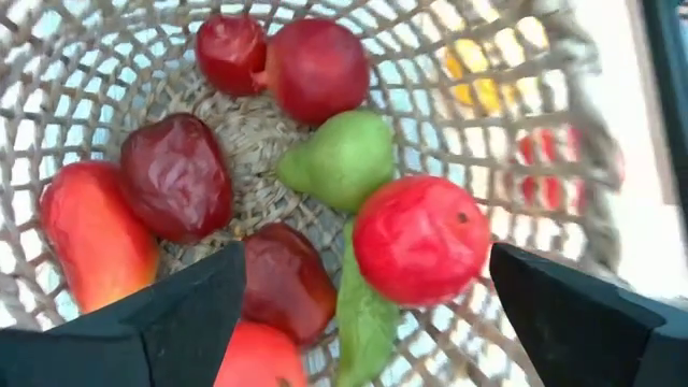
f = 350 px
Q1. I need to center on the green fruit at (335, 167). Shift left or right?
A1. left

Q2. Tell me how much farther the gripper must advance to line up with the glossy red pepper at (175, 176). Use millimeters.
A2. 121mm

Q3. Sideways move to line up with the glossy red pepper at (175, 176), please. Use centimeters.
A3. 12.0cm left

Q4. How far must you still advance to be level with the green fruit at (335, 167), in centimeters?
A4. 13.1cm

